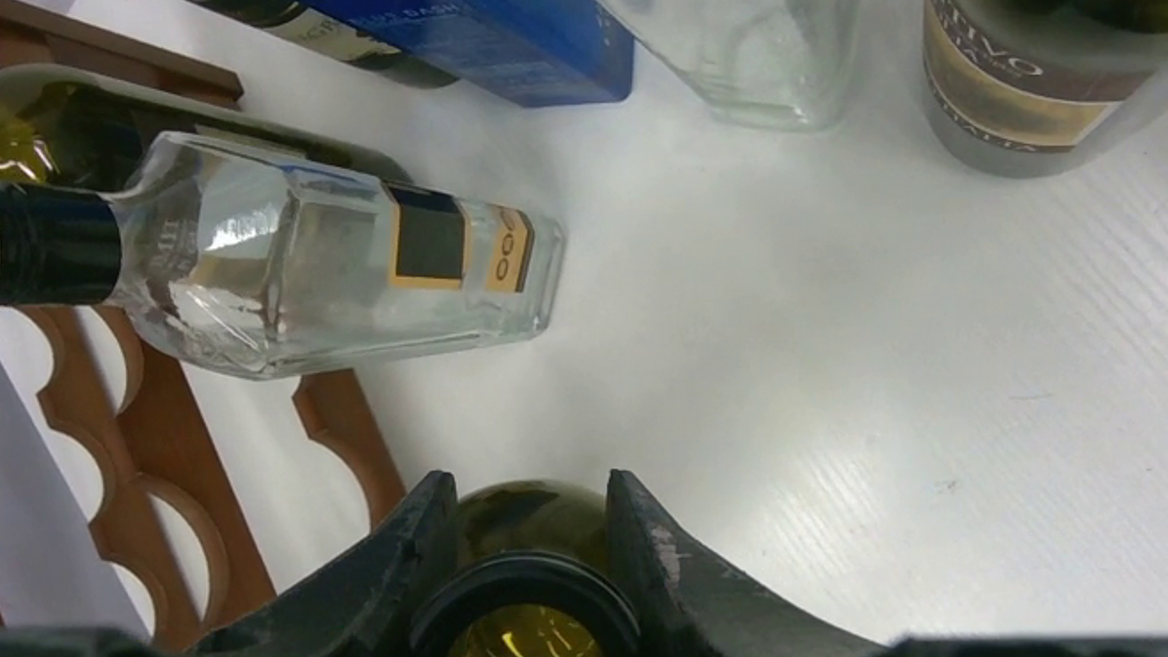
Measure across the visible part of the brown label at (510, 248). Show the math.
Actual span ≈ 3.6 cm
Edge pixels: (506, 292), (515, 209)
Apparent span = √((515 − 506)² + (292 − 209)²) = 83 px
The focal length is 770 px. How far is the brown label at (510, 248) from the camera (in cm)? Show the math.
Distance = focal length × actual span / apparent span = 770 × 3.6 / 83 = 33.4 cm
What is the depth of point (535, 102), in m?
0.363
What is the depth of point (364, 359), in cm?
26.4
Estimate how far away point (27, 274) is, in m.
0.169
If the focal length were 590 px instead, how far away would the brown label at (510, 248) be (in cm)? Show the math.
Distance = focal length × actual span / apparent span = 590 × 3.6 / 83 = 25.6 cm
